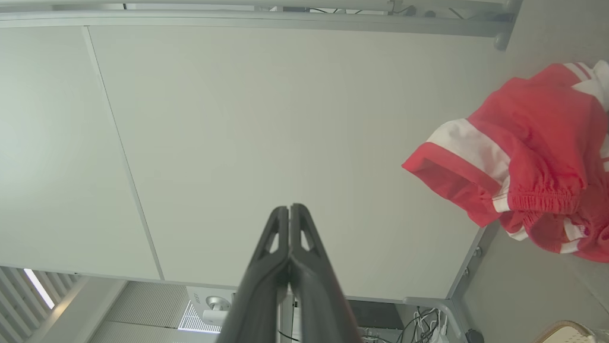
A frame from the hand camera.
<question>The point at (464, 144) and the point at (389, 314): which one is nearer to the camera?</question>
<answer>the point at (464, 144)</answer>
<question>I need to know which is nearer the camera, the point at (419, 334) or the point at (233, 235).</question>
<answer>the point at (233, 235)</answer>
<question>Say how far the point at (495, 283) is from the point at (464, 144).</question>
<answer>0.923 metres</answer>
